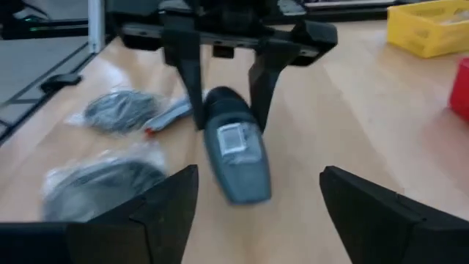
> narrower than 0.9 inches, the bottle? Answer yes or no.
No
